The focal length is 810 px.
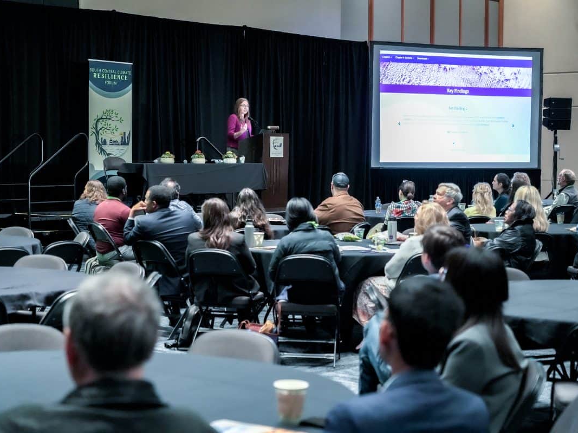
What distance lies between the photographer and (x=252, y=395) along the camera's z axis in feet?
7.69

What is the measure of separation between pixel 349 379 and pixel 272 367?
8.44ft

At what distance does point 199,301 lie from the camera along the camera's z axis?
5.78 metres

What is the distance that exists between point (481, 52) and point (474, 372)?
1220cm

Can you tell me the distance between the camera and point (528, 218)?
22.3ft

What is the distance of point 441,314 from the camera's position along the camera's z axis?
6.17 feet

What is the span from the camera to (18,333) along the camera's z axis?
3035mm

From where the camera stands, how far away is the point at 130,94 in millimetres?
11338

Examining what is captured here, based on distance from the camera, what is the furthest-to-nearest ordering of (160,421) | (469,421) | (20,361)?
(20,361)
(469,421)
(160,421)

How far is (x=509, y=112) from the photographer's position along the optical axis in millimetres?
14048

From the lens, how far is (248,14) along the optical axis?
43.7 feet

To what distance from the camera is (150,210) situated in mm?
6497

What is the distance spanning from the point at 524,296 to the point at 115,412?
329 centimetres

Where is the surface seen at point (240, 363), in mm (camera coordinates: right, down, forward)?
(-164, 500, 2745)

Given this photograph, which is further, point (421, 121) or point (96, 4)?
point (421, 121)

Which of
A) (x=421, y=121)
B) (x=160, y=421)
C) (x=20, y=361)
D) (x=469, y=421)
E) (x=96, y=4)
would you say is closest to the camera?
(x=160, y=421)

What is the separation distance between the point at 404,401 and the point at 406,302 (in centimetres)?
24

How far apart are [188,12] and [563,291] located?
9446 mm

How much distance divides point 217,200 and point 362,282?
123 cm

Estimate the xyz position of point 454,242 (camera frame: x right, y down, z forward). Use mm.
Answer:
(705, 112, 3438)

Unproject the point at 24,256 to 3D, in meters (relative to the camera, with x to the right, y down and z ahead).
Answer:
(-1.89, 0.28, 5.75)

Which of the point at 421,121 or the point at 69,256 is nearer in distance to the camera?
the point at 69,256

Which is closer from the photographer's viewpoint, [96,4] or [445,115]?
[96,4]
